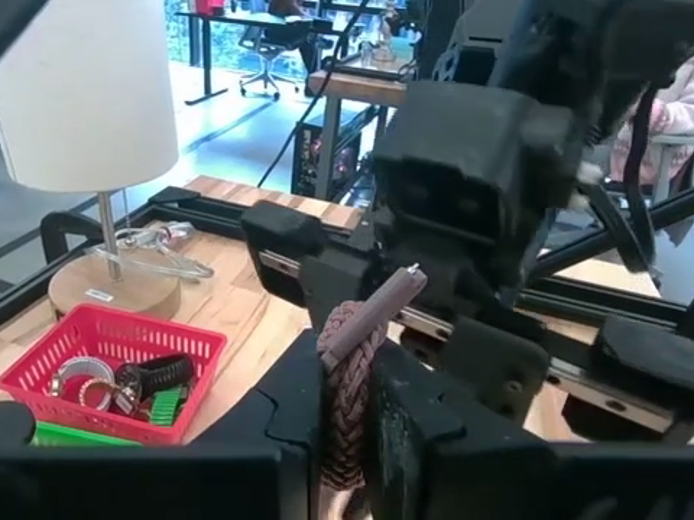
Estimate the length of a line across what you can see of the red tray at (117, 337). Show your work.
True span ≈ 15.7 cm
Opposite edges: (27, 353), (206, 393)
Apparent span = √((206 - 27)² + (393 - 353)²) = 183 px
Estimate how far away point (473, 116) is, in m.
0.147
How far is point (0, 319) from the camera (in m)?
0.495
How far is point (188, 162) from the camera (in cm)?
305.7
